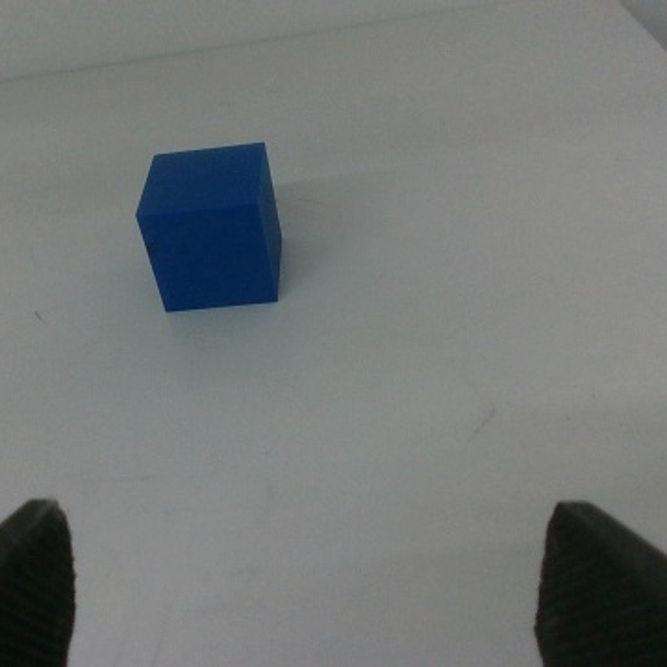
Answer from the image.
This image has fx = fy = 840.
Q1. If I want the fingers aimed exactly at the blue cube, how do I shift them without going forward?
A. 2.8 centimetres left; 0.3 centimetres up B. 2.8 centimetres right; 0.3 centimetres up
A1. A.

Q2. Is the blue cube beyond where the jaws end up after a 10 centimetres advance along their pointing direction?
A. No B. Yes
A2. B.

